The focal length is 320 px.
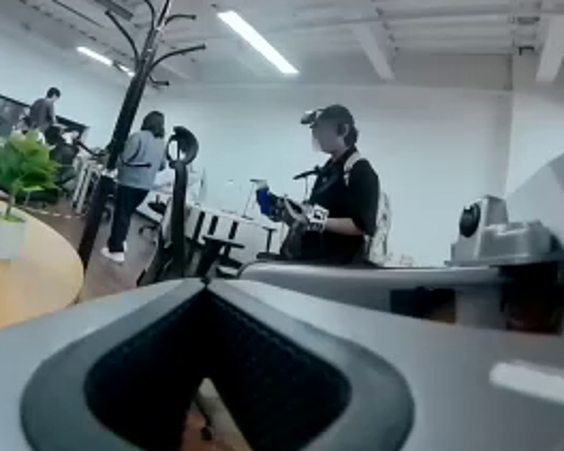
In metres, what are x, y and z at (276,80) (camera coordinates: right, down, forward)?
(-0.011, -1.880, 3.981)

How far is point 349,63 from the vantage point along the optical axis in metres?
3.61

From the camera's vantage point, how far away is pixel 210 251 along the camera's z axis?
1806mm

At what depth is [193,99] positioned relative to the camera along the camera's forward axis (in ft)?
14.81

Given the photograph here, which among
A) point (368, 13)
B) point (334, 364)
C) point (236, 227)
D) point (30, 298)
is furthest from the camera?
point (236, 227)

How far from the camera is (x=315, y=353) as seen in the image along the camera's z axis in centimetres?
8.4

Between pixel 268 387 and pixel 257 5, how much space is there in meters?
3.60

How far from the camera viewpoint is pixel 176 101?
4.65 metres

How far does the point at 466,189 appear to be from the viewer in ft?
10.47

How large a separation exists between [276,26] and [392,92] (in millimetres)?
1516

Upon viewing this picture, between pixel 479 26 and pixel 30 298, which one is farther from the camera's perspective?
pixel 479 26

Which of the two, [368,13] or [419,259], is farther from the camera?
[419,259]

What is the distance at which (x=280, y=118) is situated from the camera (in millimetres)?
3966

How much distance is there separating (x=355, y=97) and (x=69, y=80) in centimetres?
432.2

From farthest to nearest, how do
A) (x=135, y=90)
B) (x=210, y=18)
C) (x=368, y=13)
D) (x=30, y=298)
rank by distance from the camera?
1. (x=210, y=18)
2. (x=368, y=13)
3. (x=135, y=90)
4. (x=30, y=298)

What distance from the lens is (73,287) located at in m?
0.64

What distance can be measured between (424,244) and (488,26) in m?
2.14

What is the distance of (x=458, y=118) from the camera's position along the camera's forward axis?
125.54 inches

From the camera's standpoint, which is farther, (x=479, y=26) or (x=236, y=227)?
(x=236, y=227)

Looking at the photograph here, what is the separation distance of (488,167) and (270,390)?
3676 millimetres

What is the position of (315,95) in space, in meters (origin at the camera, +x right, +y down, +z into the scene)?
(0.455, -1.557, 3.790)

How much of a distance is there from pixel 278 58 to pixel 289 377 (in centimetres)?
312.6

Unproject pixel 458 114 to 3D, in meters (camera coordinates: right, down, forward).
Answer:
(1.877, -1.033, 3.184)
